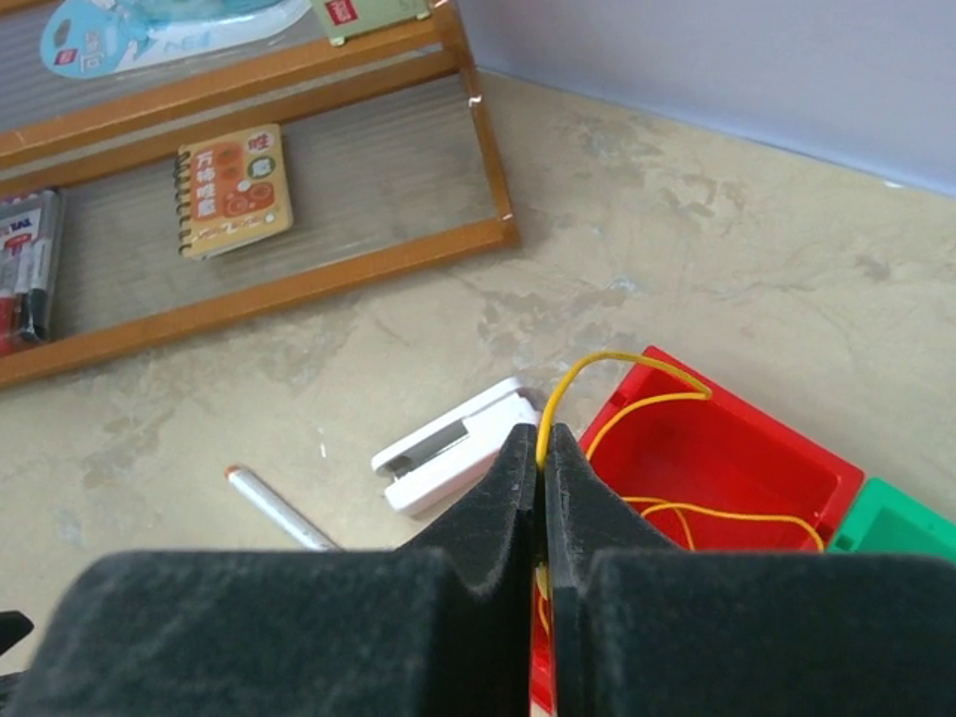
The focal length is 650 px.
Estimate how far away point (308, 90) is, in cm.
50.7
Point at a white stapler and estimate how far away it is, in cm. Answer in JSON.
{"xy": [439, 459], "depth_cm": 37.9}
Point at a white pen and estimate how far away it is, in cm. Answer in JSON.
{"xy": [263, 499], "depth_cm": 40.4}
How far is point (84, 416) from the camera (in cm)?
45.7
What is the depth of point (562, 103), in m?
0.503
